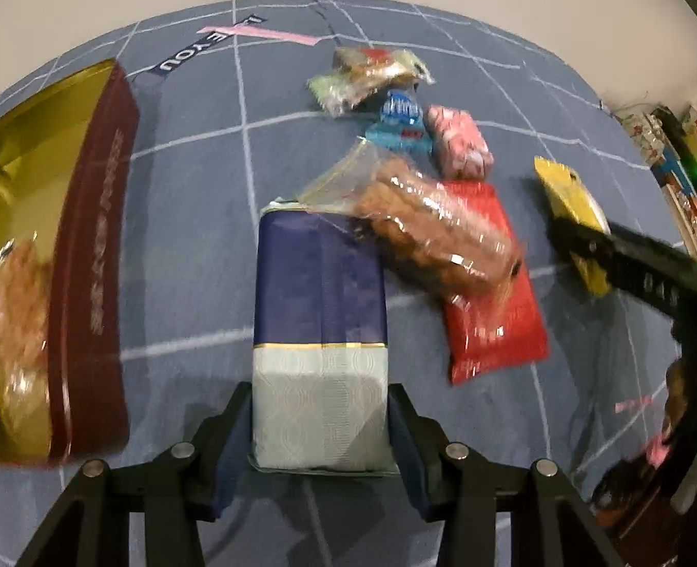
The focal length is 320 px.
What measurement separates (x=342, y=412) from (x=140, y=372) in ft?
0.30

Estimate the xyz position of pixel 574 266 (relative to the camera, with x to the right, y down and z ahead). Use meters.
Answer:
(0.158, -0.015, 0.178)

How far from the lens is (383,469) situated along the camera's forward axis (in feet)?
0.32

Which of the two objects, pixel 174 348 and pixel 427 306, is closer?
pixel 174 348

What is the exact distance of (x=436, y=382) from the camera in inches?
5.23

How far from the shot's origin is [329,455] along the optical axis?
3.82 inches

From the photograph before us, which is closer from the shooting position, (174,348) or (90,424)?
(90,424)

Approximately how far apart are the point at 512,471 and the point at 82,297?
0.515 feet

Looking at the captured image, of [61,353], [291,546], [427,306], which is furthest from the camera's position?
[427,306]

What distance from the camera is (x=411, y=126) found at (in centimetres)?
17.3

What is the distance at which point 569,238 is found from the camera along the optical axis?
159 mm

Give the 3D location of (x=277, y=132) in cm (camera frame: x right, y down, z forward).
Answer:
(-4.1, -9.2, 17.2)

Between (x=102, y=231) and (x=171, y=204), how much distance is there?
0.04m

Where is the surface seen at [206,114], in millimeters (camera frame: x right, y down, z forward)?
(-90, -114, 172)

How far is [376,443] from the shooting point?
10.0cm

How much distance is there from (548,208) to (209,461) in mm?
245

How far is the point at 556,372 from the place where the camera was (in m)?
0.15

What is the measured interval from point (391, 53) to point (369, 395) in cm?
20.3

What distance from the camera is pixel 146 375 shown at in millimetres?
113

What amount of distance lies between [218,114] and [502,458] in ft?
0.84

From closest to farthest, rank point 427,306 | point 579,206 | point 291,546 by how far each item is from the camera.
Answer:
point 291,546 → point 427,306 → point 579,206

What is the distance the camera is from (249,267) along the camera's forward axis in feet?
0.46
